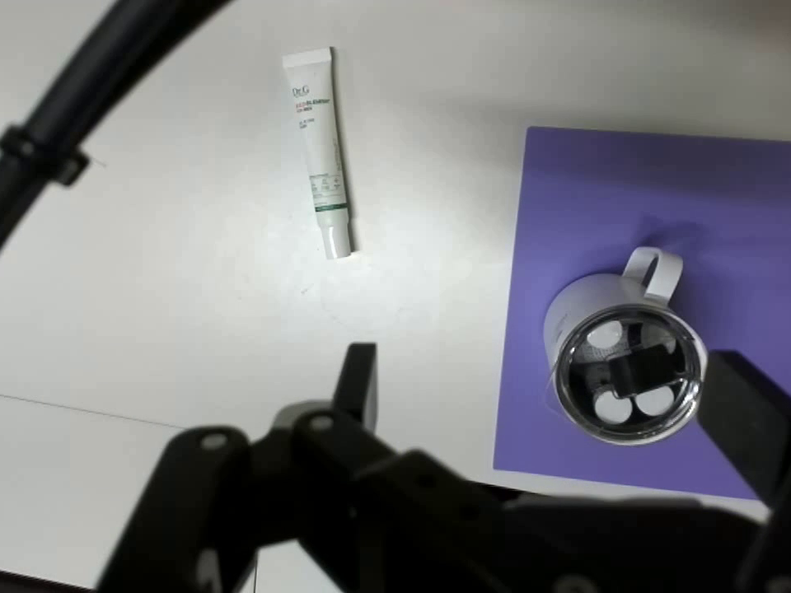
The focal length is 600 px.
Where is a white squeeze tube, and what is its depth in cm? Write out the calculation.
Position in the image: (320, 153)
Edge pixels: (307, 52), (330, 259)
Size in the image = √((330 − 307)² + (259 − 52)²) = 208 px
Physical size ≈ 14.3 cm
Depth = focal length × physical size / size in the image = 600 × 14.3 / 208 = 41.2 cm
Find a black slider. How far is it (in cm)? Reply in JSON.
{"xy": [643, 371], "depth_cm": 34.3}
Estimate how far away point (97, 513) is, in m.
0.528
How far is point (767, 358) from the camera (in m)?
0.430
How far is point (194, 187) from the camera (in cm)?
44.9
